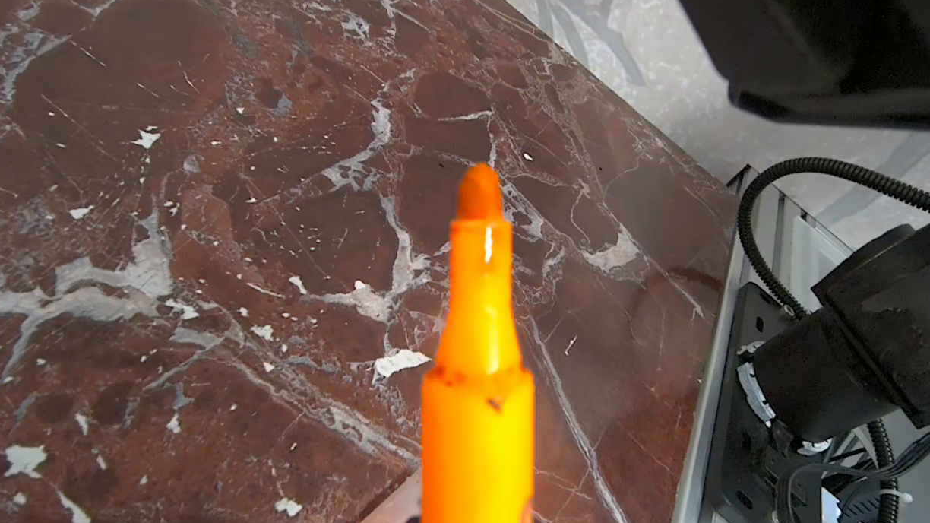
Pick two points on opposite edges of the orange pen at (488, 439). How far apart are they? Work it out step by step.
True size ≈ 1.4 cm
Endpoints: (421, 438), (533, 440)
Size in the image = √((533 - 421)² + (440 - 438)²) = 112 px
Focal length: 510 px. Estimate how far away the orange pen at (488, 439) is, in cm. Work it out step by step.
Depth = focal length × true size / size in the image = 510 × 1.4 / 112 = 6.4 cm
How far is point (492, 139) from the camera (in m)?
0.380
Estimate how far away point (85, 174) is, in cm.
22.2
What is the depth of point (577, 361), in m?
0.291
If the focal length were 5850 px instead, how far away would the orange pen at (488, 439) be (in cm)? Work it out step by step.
Depth = focal length × true size / size in the image = 5850 × 1.4 / 112 = 73.1 cm
